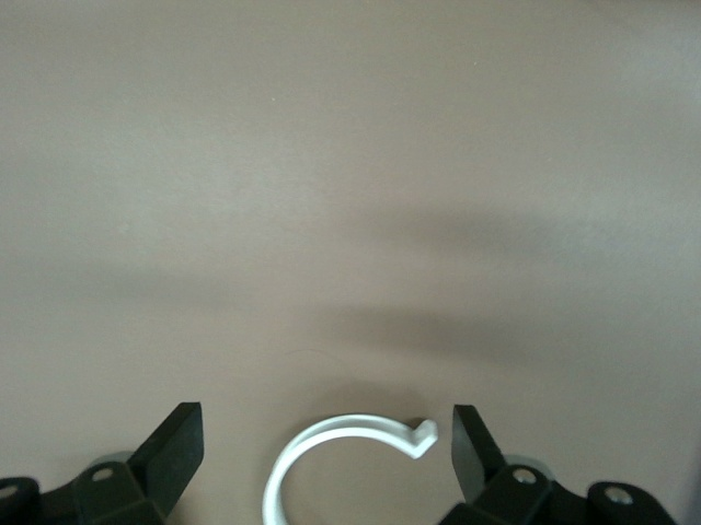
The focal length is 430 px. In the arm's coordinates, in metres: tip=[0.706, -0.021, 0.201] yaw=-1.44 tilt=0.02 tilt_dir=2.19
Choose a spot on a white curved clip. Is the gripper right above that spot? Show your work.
White curved clip: pixel (412, 442)
Spot straight below the gripper: (345, 316)
Error right in the picture ≈ 0.055 m
Error up in the picture ≈ -0.107 m
Picture right, in the arm's axes = (cos(yaw), sin(yaw)) = (cos(-1.44), sin(-1.44)) = (0.130, -0.991)
Picture up, in the arm's axes = (-sin(yaw), cos(yaw)) = (0.991, 0.130)
Move = error right * picture right + error up * picture up = 0.055 * (0.130, -0.991) + (-0.107) * (0.991, 0.130) = (-0.099, -0.068) m
Target = tip + move = (0.706, -0.021) + (-0.099, -0.068) = (0.607, -0.089) m
Distance to move = sqrt((-0.099)^2 + (-0.068)^2) = 0.120 m
Lined up (within 0.02 m)? 0.120 >= 0.02, so no
